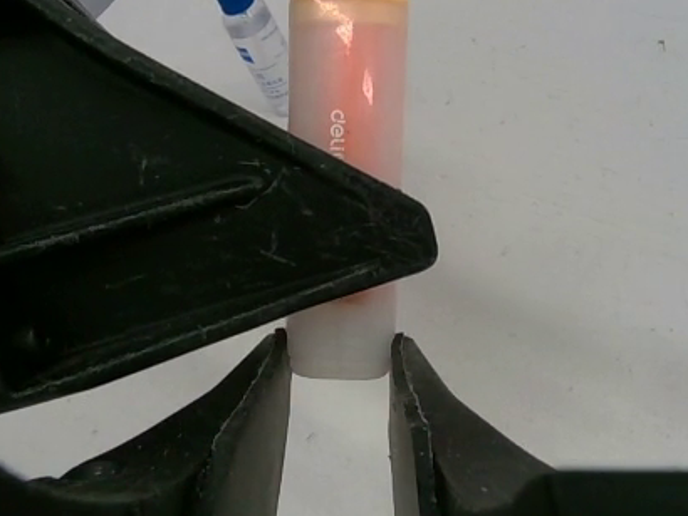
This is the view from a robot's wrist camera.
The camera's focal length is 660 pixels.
### Which is the far one, the uncapped orange highlighter @ (346, 123) or the bottle @ (245, 17)?
bottle

### Of the spot at (594, 325) and the spot at (339, 366), which is a longer way from the camera?
spot at (594, 325)

### How far does the spot at (317, 334) lie from the point of view of this shot? In centimeters, please. Number only.
13.6

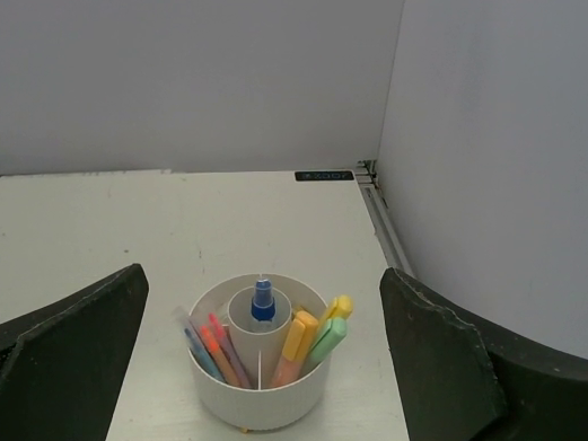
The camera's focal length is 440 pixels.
### Which is the far one, the spot at (43, 428) or the rail @ (380, 218)?
rail @ (380, 218)

### Of the spot at (170, 8) and the spot at (178, 158), which is a longer way from the camera?
spot at (178, 158)

### How far does the spot at (470, 299) lie from the point of view of this shot? In centimeters, please. Number only.
53.5

